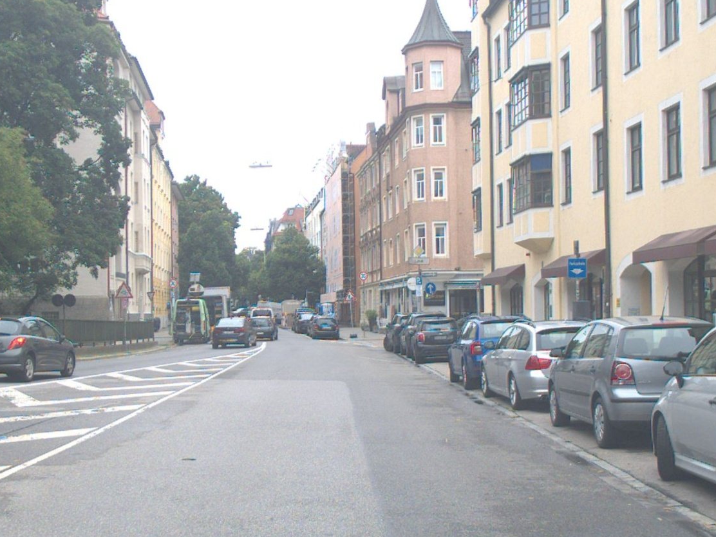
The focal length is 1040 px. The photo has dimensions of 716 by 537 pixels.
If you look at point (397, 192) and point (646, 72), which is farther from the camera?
point (397, 192)

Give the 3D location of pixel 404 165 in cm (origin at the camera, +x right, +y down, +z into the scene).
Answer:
(321, -686, 7317)

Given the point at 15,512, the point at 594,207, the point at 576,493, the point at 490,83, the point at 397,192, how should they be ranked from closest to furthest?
1. the point at 15,512
2. the point at 576,493
3. the point at 594,207
4. the point at 490,83
5. the point at 397,192

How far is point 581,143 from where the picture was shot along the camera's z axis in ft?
119

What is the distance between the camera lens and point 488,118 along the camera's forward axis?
4979 cm

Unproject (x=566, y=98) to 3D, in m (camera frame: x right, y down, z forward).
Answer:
(7.50, -5.85, 38.64)

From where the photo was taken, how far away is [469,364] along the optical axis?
73.1 feet

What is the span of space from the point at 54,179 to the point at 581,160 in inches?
879

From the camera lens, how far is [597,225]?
34.7 metres

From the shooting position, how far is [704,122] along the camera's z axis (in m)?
26.3

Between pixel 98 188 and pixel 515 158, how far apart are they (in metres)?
20.1

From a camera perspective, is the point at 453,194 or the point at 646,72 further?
the point at 453,194

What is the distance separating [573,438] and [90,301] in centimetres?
5099

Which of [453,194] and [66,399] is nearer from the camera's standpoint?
[66,399]

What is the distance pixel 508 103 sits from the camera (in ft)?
152

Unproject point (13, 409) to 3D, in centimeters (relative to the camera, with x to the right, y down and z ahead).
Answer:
(-563, 219, 1657)

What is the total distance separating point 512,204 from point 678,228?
62.1ft

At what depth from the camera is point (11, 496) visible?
851 cm

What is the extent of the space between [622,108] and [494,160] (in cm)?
1696

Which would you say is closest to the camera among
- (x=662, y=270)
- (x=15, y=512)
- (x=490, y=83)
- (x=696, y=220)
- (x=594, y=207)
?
(x=15, y=512)

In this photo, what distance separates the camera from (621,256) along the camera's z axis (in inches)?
1276

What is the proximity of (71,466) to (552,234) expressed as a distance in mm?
31073

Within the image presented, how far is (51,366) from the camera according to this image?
79.9ft
